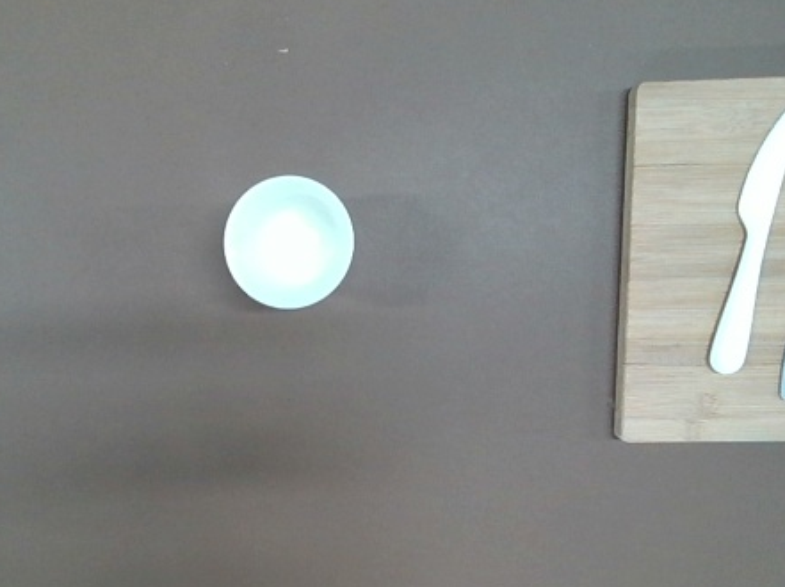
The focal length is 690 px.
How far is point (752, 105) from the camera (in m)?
0.436
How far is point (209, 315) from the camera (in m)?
0.491
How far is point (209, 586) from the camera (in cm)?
52.6
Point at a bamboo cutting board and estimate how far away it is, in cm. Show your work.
Pixel: (695, 134)
Edges: (759, 79), (759, 440)
Apparent size = 440 - 79 = 361 px
Physical size ≈ 23.8 cm
Depth = focal length * physical size / apparent size = 690 * 23.8 / 361 = 45.5 cm
